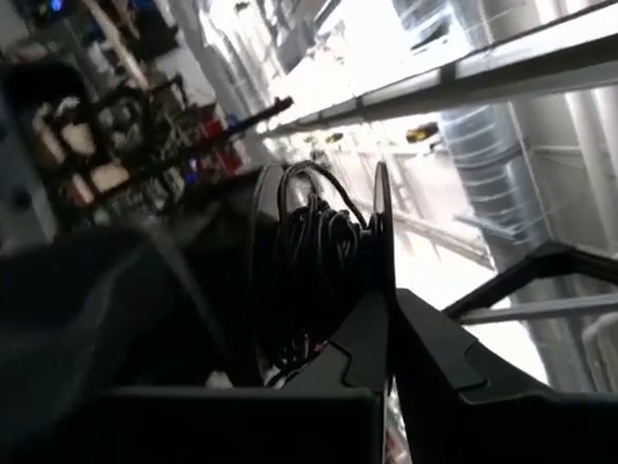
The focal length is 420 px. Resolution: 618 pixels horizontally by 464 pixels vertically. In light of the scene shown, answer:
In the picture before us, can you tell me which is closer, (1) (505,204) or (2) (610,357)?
(2) (610,357)

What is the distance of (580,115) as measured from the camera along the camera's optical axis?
1.942 meters

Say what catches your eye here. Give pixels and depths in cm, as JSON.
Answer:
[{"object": "small round black spool", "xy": [322, 251], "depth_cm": 12.0}]

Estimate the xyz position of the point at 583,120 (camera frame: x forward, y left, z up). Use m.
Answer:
(1.946, -1.361, 0.552)

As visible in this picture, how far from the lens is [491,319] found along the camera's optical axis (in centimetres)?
65.9

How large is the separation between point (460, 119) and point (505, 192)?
53.6cm

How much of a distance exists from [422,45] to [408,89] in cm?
46.7

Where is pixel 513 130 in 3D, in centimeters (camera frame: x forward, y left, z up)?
(242.4, -123.6, 61.2)

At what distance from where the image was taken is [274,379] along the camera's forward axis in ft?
0.398

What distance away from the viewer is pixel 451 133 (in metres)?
2.549

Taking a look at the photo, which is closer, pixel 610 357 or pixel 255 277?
pixel 255 277

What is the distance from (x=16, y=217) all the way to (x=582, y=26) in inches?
53.24

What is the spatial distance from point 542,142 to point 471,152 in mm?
420

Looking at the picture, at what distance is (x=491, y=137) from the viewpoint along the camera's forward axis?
2.412 metres

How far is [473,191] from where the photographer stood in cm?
263.6

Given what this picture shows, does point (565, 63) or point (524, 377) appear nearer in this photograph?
point (524, 377)

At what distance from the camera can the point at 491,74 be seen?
1467 mm

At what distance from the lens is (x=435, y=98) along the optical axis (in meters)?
1.955
